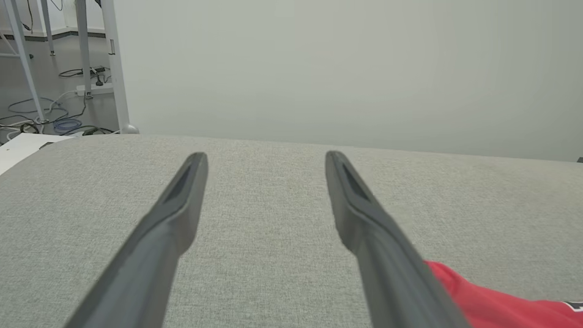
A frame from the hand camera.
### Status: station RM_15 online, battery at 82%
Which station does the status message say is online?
RM_15

### Any idea how far the garment at <536, 316> is from the surface at <106, 125>? Reply in plain English.
Approximately 146.7 centimetres.

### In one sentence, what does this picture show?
A gripper's two grey fingers reach out over a grey fabric-like surface, with a piece of red fabric partly in view at the lower right.

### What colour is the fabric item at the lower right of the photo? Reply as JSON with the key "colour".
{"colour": "red"}

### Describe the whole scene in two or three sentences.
Two grey gripper fingers extend over a wide grey surface, with red fabric near the lower right edge. A plain pale panel stands behind the surface. At the upper left, metal legs and tangled cables can be seen beyond the panel.

